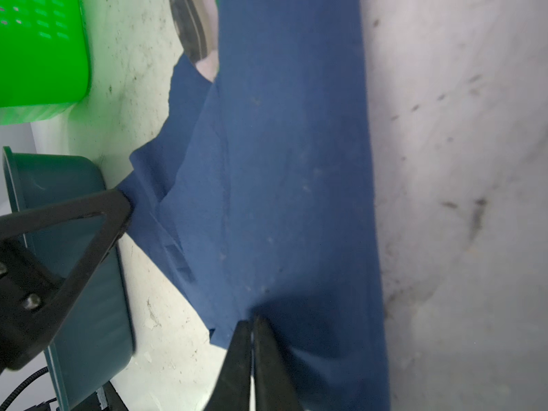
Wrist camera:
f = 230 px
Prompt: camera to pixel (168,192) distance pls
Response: 0.13 meters.

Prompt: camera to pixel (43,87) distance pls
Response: 0.17 meters.

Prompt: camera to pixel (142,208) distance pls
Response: 0.13 meters.

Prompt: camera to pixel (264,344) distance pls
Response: 0.08 meters.

